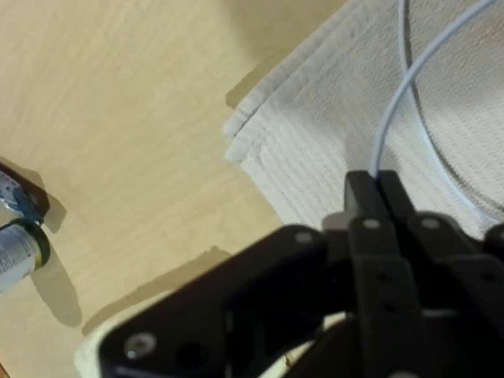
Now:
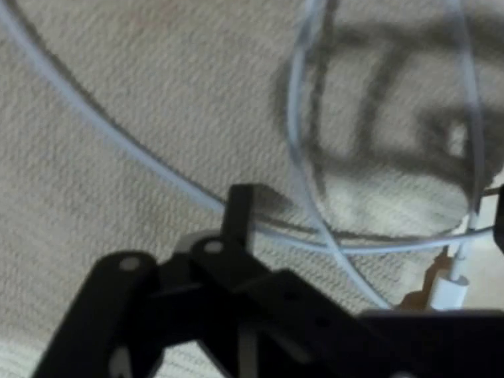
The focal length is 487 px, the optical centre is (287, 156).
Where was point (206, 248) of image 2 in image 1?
on the gripper
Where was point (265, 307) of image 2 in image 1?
on the gripper
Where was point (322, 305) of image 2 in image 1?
on the gripper
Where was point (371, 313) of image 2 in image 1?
on the gripper
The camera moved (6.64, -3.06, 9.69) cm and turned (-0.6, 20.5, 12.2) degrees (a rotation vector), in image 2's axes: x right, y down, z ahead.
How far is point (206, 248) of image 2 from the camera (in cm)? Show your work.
Match in image 1: it moves with the camera, so can't triangulate
Estimated depth ~ 11.5 cm
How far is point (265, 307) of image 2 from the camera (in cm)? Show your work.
Match in image 1: it moves with the camera, so can't triangulate
Estimated depth ~ 8.8 cm
